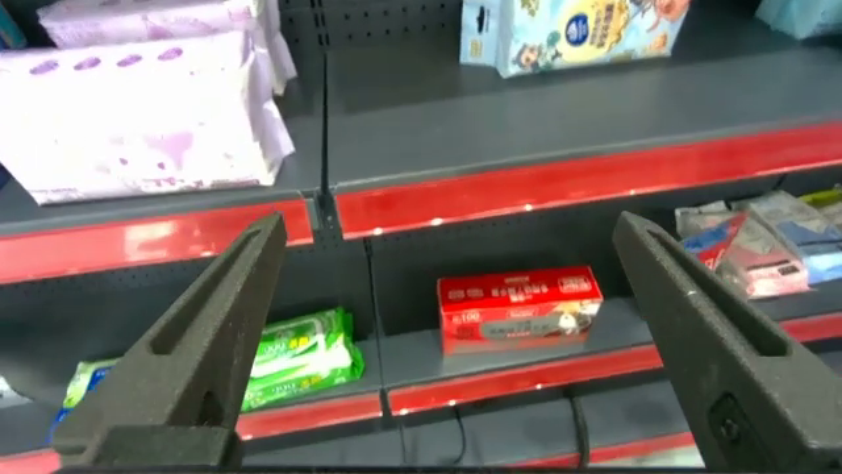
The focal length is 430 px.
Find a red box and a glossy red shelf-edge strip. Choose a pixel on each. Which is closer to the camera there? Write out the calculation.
Red box: pixel (521, 310), depth ≈ 63.6 cm
Glossy red shelf-edge strip: pixel (528, 188), depth ≈ 38.9 cm
Depths: 38.9 < 63.6
Closer to the camera: glossy red shelf-edge strip
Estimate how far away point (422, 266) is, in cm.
87.0
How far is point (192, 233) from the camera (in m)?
0.384
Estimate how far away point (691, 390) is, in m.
0.092
